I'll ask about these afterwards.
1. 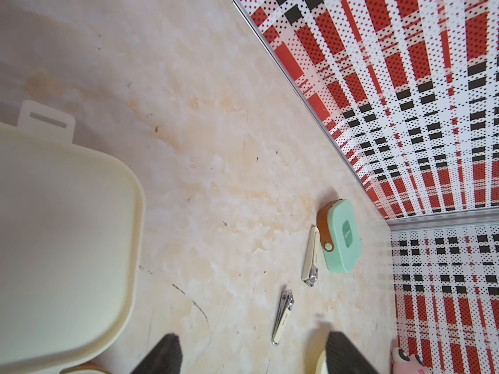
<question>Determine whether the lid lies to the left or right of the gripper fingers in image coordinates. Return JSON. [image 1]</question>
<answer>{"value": "left"}</answer>
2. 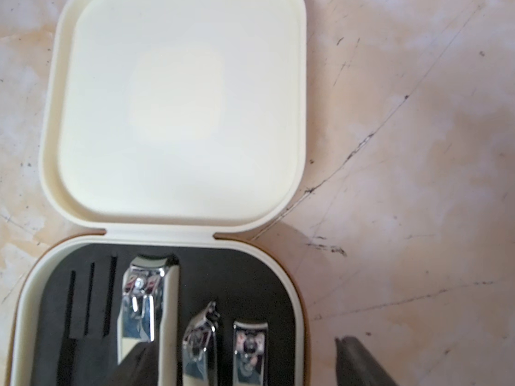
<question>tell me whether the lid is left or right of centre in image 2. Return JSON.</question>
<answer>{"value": "left"}</answer>
